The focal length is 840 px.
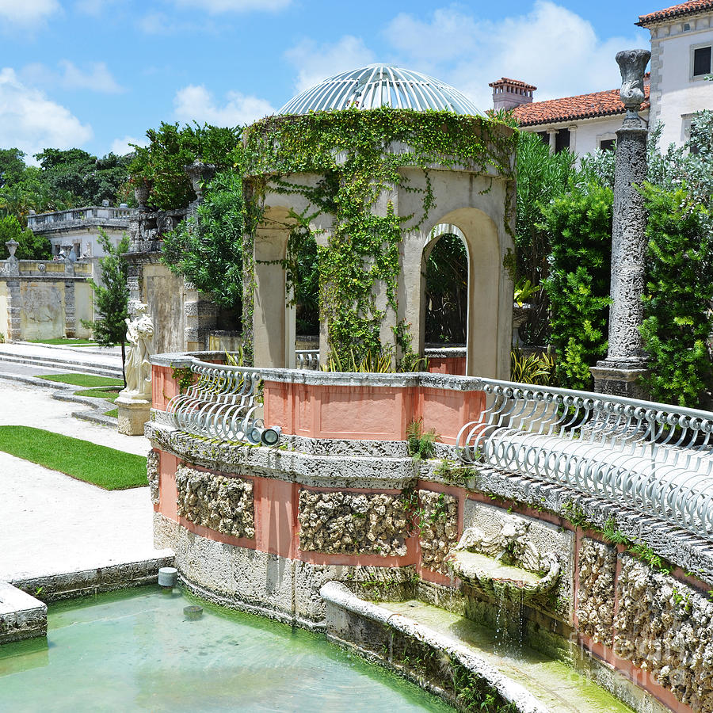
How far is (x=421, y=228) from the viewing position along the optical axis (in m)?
9.73

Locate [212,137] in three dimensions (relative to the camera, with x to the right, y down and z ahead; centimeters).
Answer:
(-418, -637, 2450)

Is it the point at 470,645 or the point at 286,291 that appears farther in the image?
the point at 286,291

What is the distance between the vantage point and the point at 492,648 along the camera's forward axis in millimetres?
7570

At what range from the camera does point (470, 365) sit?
11297mm

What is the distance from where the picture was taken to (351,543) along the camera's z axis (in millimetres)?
8617

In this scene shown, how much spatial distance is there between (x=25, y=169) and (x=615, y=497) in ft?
239

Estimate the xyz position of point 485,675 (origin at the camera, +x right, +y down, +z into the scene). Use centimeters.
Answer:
(103, 256, 677)

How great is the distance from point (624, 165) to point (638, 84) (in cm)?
119

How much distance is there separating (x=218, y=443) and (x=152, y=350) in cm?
947

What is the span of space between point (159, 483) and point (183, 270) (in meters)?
10.5

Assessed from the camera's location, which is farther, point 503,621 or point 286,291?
point 286,291

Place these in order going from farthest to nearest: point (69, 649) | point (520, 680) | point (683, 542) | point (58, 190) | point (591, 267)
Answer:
point (58, 190) → point (591, 267) → point (69, 649) → point (520, 680) → point (683, 542)

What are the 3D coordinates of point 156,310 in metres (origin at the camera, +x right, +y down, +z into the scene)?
(-5.20, -1.20, 21.91)

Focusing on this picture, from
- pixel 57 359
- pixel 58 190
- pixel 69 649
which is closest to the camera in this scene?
pixel 69 649

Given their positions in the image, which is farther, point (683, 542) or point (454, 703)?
point (454, 703)

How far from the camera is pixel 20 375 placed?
2778 cm

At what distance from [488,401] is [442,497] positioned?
3.49 ft

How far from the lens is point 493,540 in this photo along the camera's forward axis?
771cm

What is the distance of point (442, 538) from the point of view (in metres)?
8.45

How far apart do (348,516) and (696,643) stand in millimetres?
3755

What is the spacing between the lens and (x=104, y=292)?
78.4 feet

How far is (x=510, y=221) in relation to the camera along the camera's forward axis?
10828mm
